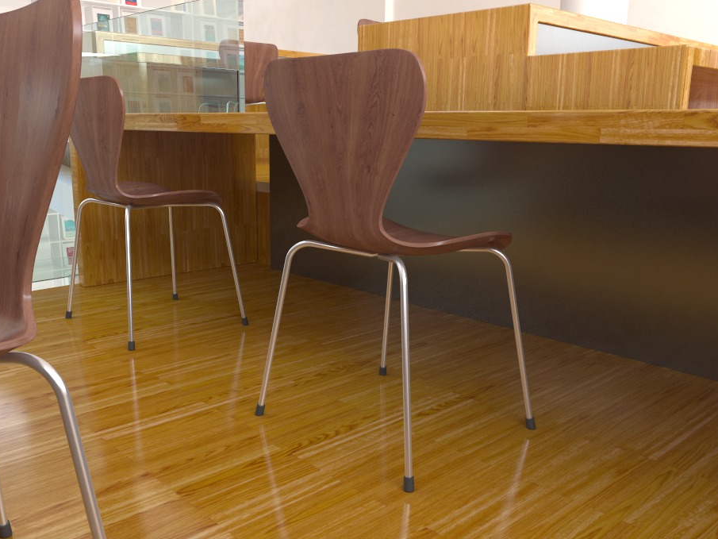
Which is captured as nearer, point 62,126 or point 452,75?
point 62,126

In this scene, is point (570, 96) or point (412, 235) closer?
point (412, 235)

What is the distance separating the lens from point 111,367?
1693 millimetres

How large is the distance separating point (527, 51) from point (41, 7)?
5.91ft

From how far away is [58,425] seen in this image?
136 centimetres

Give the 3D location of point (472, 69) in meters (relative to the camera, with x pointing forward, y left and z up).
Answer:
(2.35, -0.38, 0.66)

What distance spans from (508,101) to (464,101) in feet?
0.57

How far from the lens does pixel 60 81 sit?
0.59 m

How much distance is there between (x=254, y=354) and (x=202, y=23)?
188 centimetres

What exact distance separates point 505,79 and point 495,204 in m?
0.46

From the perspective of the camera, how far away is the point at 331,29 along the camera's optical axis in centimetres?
875

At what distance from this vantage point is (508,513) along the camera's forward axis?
1081mm

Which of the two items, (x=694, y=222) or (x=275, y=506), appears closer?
(x=275, y=506)

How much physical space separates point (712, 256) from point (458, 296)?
2.52ft

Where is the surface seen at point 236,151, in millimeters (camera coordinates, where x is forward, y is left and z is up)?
(2865, 498, 481)

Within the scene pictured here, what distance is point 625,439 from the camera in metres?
1.35

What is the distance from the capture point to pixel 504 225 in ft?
6.73

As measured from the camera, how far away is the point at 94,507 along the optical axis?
2.19 ft

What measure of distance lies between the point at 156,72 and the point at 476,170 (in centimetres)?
133

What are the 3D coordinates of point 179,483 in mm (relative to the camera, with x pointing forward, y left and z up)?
(1148, 295, -352)

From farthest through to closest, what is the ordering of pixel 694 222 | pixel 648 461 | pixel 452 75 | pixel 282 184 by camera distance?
1. pixel 282 184
2. pixel 452 75
3. pixel 694 222
4. pixel 648 461

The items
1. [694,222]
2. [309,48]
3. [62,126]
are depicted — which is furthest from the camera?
[309,48]

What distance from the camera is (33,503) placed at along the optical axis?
42.5 inches
